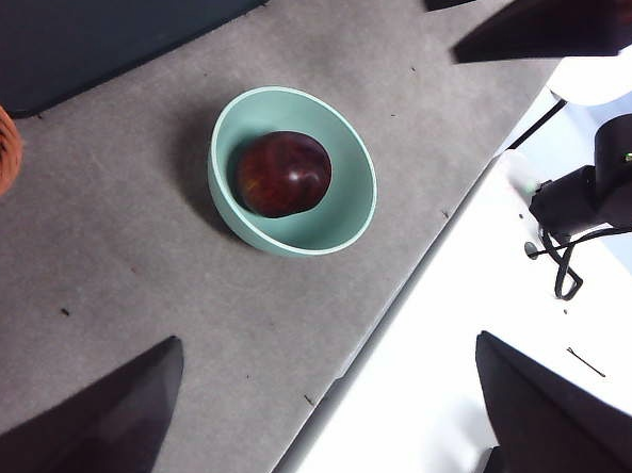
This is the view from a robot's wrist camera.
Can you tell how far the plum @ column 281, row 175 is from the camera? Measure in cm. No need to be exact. 31 centimetres
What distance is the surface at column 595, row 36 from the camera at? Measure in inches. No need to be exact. 9 inches
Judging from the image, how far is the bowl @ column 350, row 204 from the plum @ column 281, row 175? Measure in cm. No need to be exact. 7 centimetres
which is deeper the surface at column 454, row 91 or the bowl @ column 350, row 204 the surface at column 454, row 91
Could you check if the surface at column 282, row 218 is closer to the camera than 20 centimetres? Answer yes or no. no
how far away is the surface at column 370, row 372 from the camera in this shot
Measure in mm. 355 millimetres
